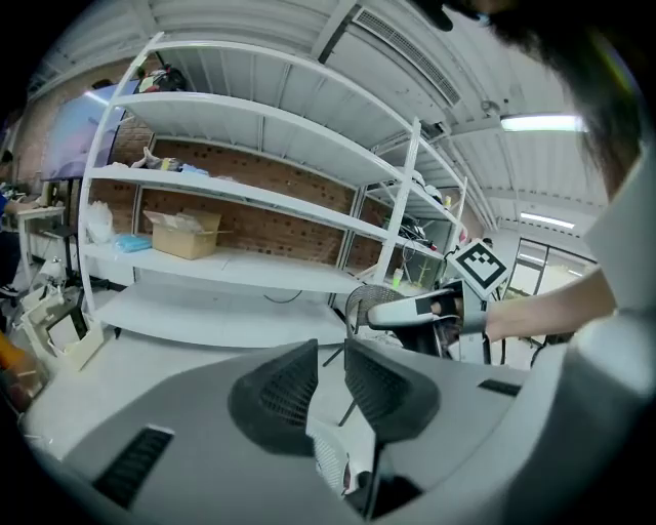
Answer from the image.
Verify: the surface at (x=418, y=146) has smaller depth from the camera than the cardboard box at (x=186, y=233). No.
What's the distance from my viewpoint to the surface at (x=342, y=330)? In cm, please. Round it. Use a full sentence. The surface at (x=342, y=330) is at a depth of 123 cm.
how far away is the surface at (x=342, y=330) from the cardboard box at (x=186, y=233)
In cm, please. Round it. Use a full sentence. The cardboard box at (x=186, y=233) and the surface at (x=342, y=330) are 126 cm apart.
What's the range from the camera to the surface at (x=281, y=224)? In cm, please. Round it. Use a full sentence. In this image, the depth of the surface at (x=281, y=224) is roughly 134 cm.
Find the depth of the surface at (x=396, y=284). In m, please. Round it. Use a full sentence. The surface at (x=396, y=284) appears at a camera distance of 1.34 m.
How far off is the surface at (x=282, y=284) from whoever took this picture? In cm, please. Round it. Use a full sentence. Relative to the camera, the surface at (x=282, y=284) sits at a depth of 83 cm.
